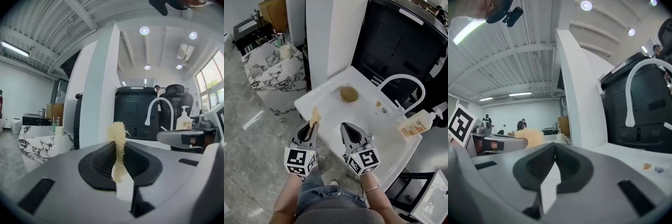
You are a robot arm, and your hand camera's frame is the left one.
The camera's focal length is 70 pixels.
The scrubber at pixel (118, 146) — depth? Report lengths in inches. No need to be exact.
It's 4 inches away.
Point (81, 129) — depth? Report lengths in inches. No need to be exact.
It's 21 inches away.
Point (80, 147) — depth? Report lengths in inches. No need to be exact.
It's 21 inches away.
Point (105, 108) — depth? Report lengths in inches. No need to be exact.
It's 21 inches away.
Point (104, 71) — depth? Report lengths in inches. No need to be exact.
It's 19 inches away.
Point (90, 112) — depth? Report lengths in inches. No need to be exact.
It's 20 inches away.
